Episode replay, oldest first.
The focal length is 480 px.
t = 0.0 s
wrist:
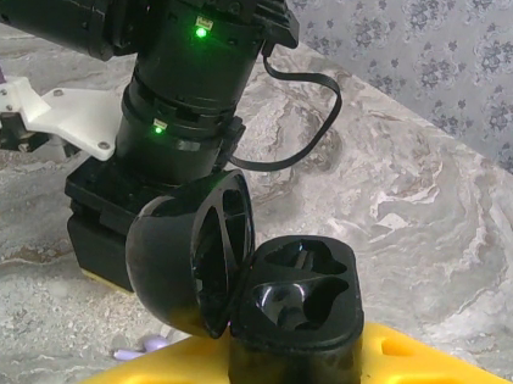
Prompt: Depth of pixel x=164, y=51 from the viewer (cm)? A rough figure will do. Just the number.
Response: 22

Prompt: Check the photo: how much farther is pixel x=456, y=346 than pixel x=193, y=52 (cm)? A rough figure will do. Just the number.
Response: 18

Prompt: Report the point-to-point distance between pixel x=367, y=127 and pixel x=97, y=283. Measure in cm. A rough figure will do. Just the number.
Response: 37

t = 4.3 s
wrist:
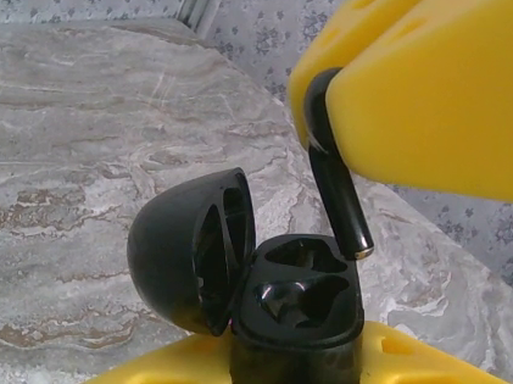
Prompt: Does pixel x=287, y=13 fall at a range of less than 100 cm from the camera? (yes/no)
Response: yes

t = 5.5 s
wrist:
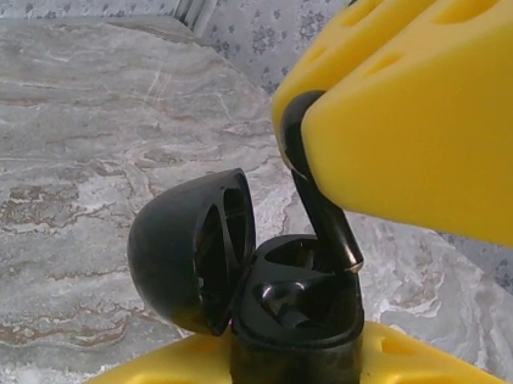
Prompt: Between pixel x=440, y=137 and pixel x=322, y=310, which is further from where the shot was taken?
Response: pixel x=322, y=310

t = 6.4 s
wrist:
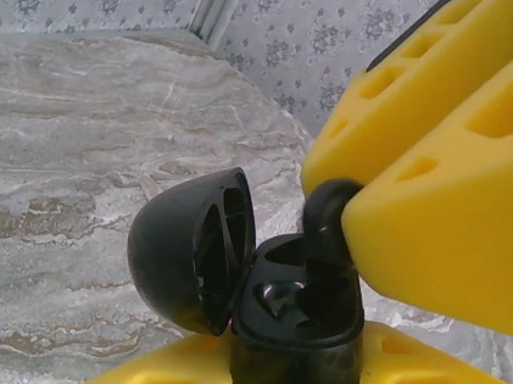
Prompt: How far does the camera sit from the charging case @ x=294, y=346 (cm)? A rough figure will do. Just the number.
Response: 6

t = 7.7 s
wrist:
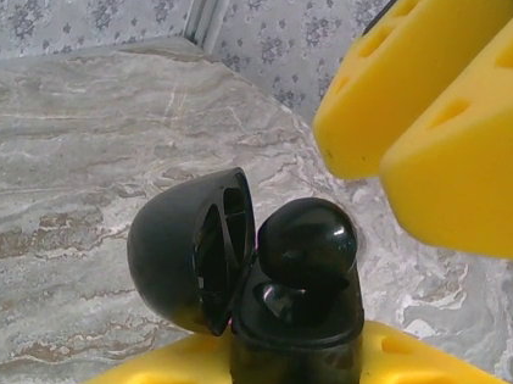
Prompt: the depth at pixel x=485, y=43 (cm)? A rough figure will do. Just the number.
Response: 11

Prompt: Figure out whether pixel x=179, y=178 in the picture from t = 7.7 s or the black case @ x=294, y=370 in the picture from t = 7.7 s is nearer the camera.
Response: black case @ x=294, y=370 in the picture from t = 7.7 s

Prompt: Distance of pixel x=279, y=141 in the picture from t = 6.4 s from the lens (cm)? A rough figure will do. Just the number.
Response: 62

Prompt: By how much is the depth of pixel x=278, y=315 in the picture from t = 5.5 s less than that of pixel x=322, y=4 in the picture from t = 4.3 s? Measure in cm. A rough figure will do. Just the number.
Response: 62

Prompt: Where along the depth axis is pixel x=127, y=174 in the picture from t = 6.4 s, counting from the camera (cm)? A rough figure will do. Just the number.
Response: 44

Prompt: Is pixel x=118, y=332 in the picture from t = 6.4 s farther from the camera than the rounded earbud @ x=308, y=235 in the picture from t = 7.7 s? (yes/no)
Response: yes

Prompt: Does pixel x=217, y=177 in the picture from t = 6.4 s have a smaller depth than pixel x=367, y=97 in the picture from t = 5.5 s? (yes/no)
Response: no

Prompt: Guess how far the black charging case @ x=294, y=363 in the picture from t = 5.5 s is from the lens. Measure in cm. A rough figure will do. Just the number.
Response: 6

